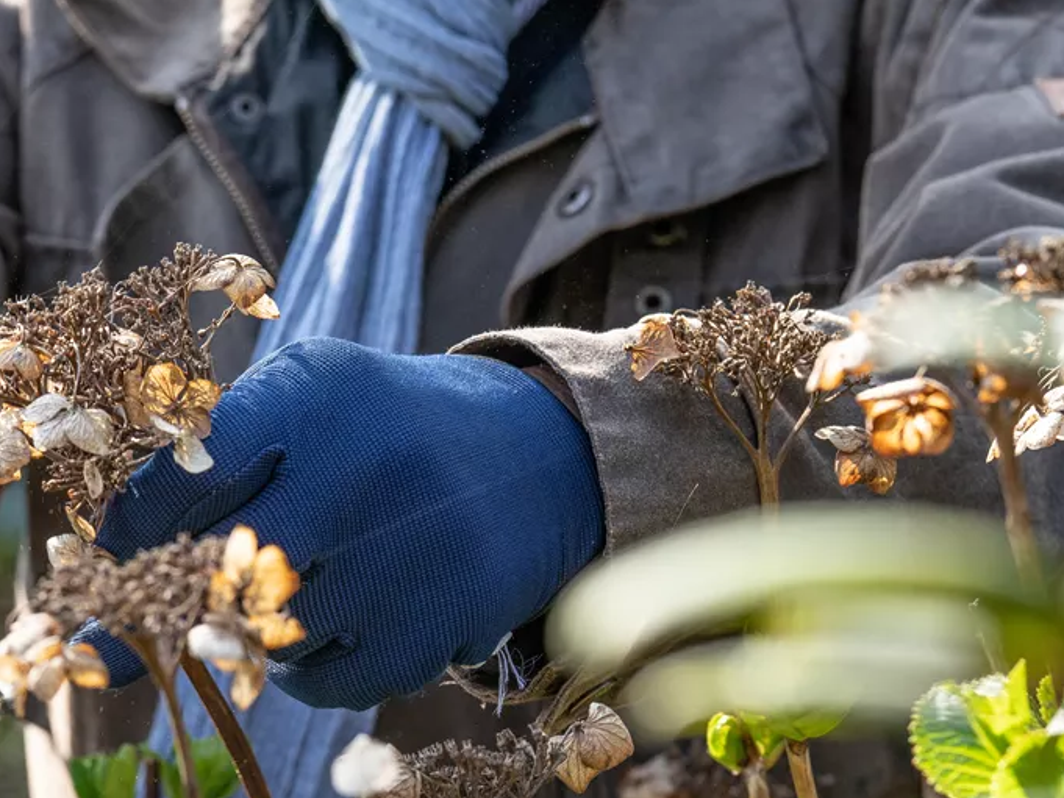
How wide does the hand have to open to take the blue knit glove @ column 382, row 509?
=> about 10.1 cm
Say the depth of the blue knit glove @ column 382, row 509.
=> about 94.4 cm
